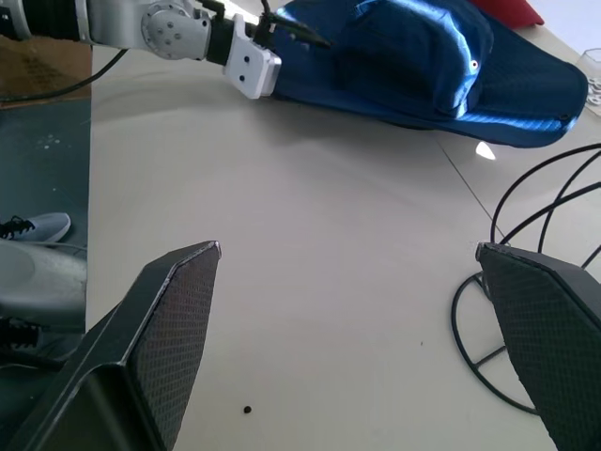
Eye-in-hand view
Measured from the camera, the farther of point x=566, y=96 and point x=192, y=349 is point x=566, y=96.
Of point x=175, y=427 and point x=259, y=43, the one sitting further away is point x=259, y=43.
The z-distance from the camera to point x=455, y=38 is 356 millimetres.
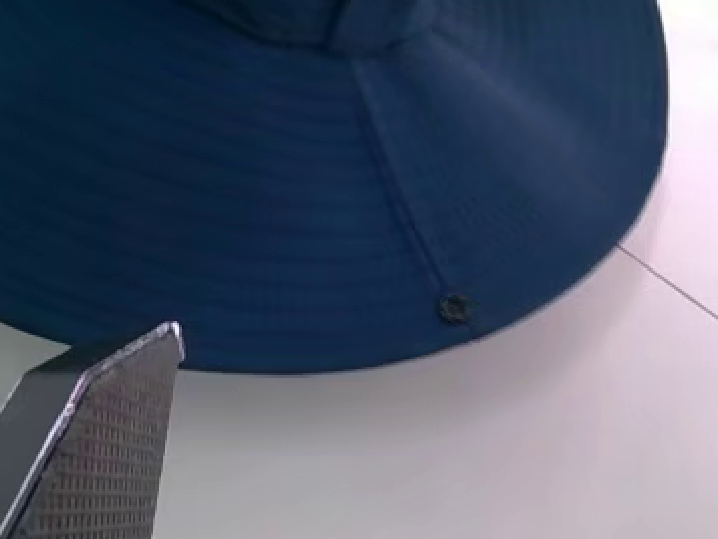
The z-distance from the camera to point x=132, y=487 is 81 millimetres.
